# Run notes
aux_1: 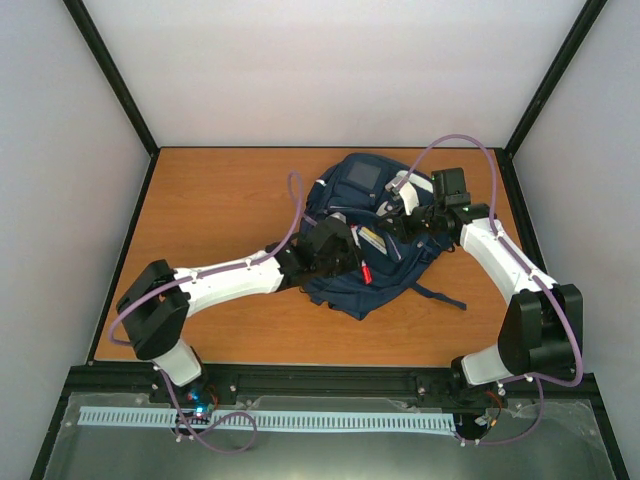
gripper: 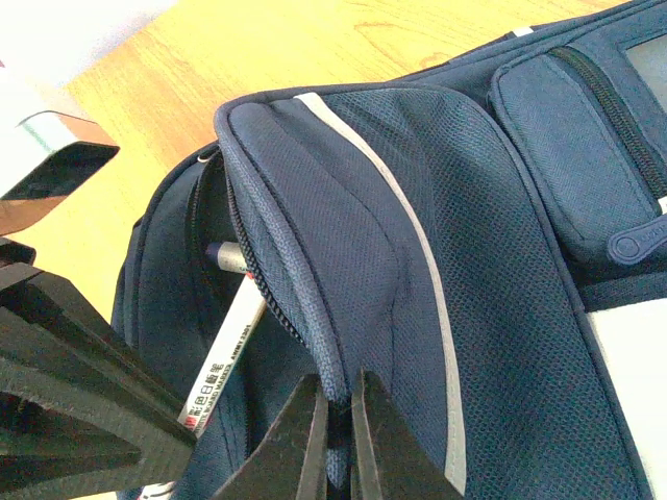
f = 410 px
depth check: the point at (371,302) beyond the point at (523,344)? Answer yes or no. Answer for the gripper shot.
No
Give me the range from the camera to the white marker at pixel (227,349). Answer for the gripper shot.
139 mm
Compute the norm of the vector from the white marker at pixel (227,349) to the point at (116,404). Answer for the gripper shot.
37 mm
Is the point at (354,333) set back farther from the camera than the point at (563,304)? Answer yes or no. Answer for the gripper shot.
No
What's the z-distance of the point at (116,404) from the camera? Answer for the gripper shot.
127 mm
